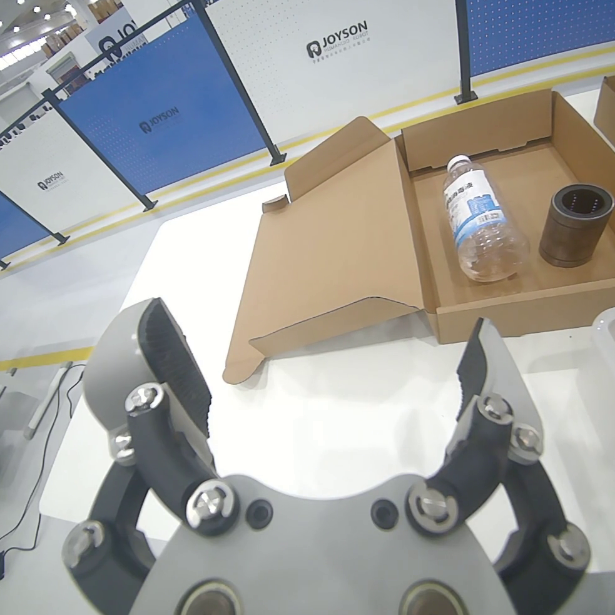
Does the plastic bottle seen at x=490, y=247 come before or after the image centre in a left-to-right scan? after
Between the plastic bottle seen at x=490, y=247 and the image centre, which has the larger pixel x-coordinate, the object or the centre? the object
